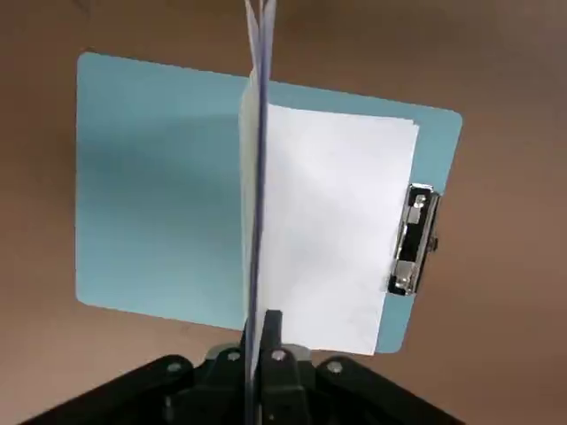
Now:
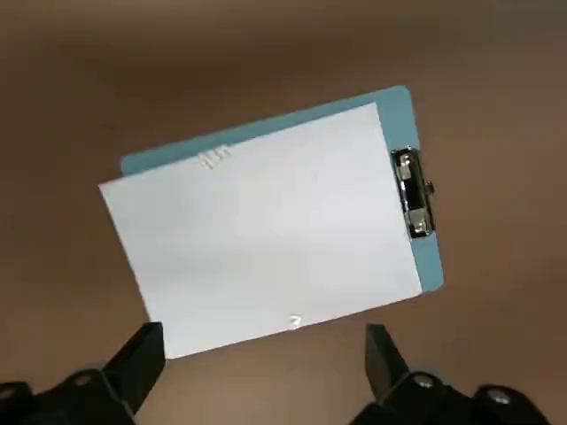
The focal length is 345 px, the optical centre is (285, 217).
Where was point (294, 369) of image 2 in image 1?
hidden
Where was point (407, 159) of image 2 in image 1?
[423, 202]
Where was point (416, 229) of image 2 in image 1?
[397, 283]
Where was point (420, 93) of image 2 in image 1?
[475, 131]
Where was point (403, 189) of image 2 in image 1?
[403, 233]
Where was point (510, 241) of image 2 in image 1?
[490, 336]
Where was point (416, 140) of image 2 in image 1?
[444, 182]
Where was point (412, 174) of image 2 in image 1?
[421, 221]
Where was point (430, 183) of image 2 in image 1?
[435, 239]
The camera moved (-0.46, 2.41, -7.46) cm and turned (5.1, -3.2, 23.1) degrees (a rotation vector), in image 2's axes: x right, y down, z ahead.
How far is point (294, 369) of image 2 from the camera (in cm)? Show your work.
Match in image 1: hidden, so can't triangulate
Estimated depth ≈ 39.7 cm
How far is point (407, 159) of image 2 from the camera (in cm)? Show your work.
Match in image 1: (423, 202)
Lens distortion: small
Without the rotation = (423, 202) rotated by (-5.1, 3.2, -23.1) degrees = (433, 174)
Parallax in x = 433 − 407 = 26 px
Pixels from centre = 433 − 285 = 148 px
Depth = (focal length × move right − pixels from centre × move ahead) ÷ parallax = (345 × (-0.46) − 148 × (-7.46)) ÷ 26 = (-158.7 − (-1104.08)) ÷ 26 = 945.38 ÷ 26 = 36.4 cm
